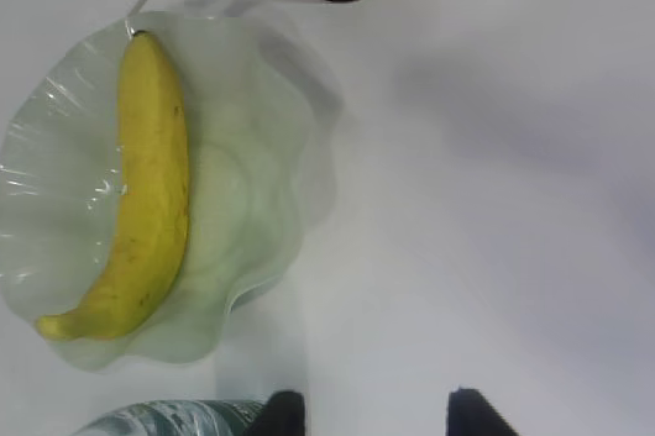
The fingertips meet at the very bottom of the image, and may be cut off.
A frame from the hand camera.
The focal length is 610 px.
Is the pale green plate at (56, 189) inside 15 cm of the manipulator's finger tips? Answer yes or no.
no
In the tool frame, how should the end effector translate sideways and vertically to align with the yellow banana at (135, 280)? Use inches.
It's 5.3 in left and 2.2 in down in the gripper's frame.
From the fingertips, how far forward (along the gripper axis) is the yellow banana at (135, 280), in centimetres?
Approx. 22.3 cm.
